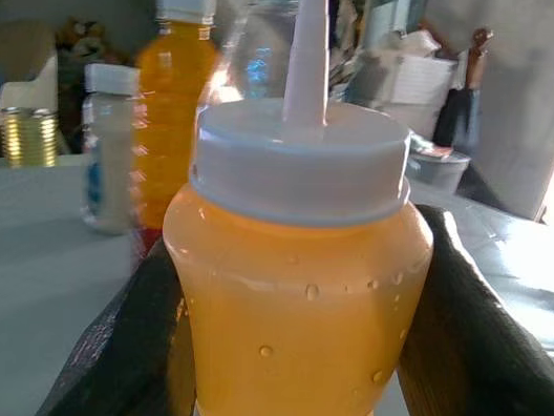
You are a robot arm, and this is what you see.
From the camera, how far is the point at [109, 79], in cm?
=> 31.3 centimeters
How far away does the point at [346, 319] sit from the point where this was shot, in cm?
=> 6.2 centimeters
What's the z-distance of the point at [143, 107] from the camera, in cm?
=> 23.8 centimeters
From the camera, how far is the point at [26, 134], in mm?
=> 1200 millimeters
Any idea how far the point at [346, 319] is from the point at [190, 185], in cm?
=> 3.3 centimeters
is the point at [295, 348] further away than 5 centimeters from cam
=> yes
